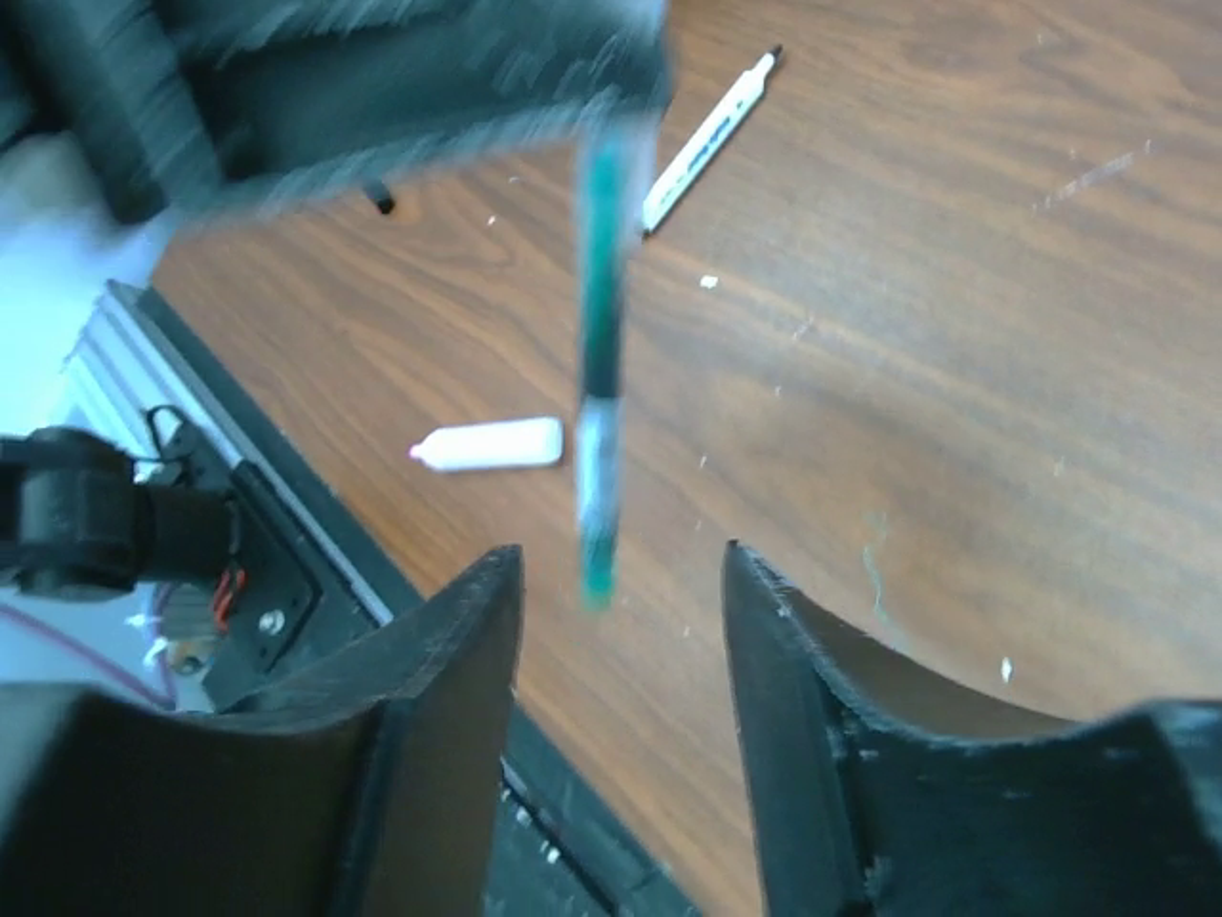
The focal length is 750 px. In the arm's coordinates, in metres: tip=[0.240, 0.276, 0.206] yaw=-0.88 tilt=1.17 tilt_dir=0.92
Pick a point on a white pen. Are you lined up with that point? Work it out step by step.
White pen: pixel (745, 94)
Where the gripper would land if lowered straight down: (843, 604)
Offset right in the picture ≈ -0.025 m
Offset up in the picture ≈ 0.244 m
Picture right, in the arm's axes = (cos(yaw), sin(yaw)) = (cos(-0.88), sin(-0.88)) = (0.637, -0.771)
Picture up, in the arm's axes = (-sin(yaw), cos(yaw)) = (0.771, 0.637)
Move = offset right · picture right + offset up · picture up = -0.025 · (0.637, -0.771) + 0.244 · (0.771, 0.637) = (0.172, 0.175) m
Goal = tip + move = (0.240, 0.276) + (0.172, 0.175) = (0.412, 0.451) m
Distance to move = √(0.172² + 0.175²) = 0.245 m
Lined up (within 0.02 m)? 0.245 ≥ 0.02, so no
